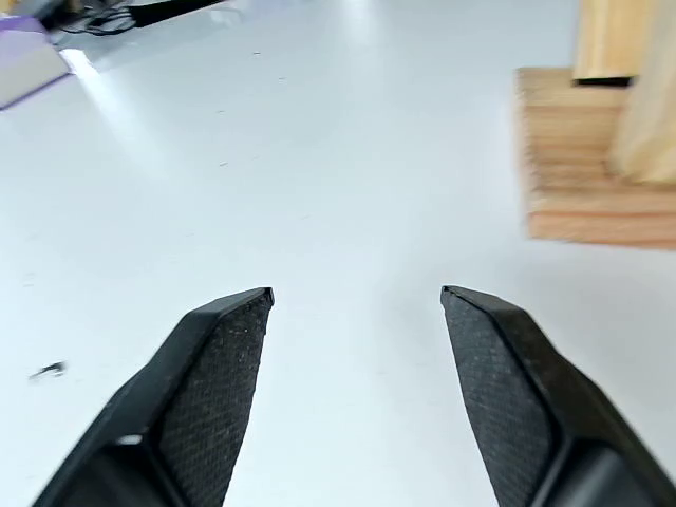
How far back from the lens is the spot at pixel (17, 50), in cm? Answer in a sentence.
=> Looking through the camera, the spot at pixel (17, 50) is about 33.1 cm away.
Is the spot at pixel (588, 70) nearer than 50 cm to the camera or not?
=> yes
distance from camera to the spot at pixel (657, 221), in cm? Answer in a sentence.
=> From the lens, the spot at pixel (657, 221) is about 14.2 cm away.
Of the spot at pixel (231, 450) and the spot at pixel (522, 72), which has the smaller depth? Answer in a sentence.
=> For the spot at pixel (231, 450) versus the spot at pixel (522, 72), closer to the camera is the spot at pixel (231, 450).
Could you estimate how far the spot at pixel (218, 360) is from the camera, in cm? Answer in a sentence.
=> Judging by eye, the spot at pixel (218, 360) is 6.7 cm from the camera.
